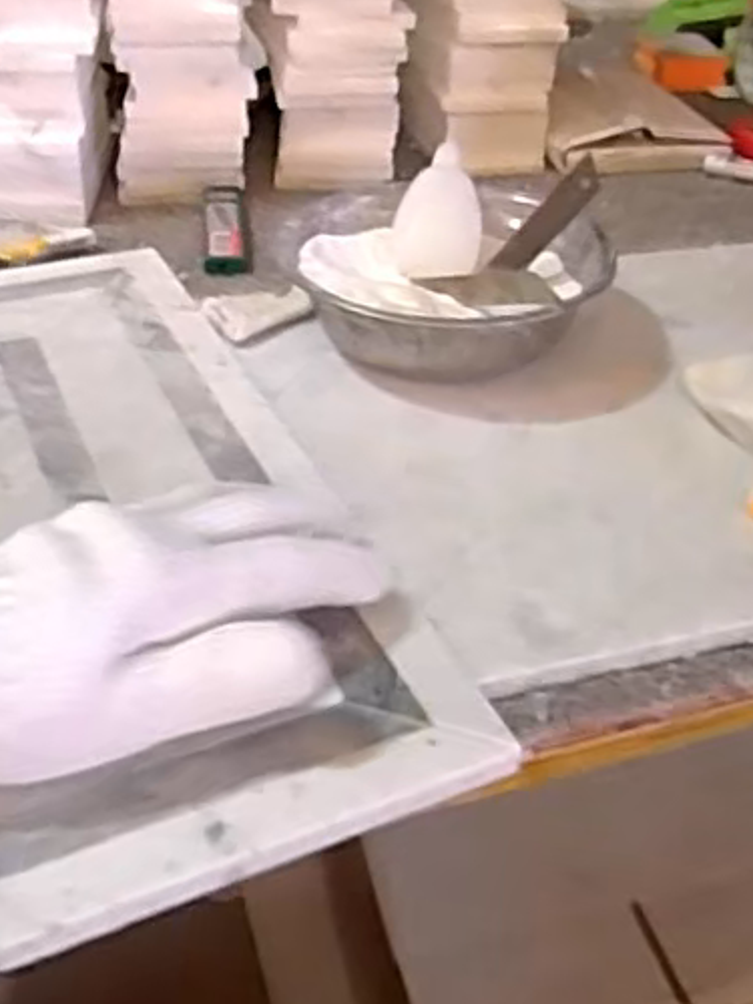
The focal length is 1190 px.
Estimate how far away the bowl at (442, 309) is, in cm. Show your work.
Edge pixels: (295, 267), (615, 267)
Physical span: about 16.0 cm
Span in the image = 615 - 295 = 320 px
Depth = focal length * physical span / span in the image = 1190 * 16.0 / 320 = 59.5 cm
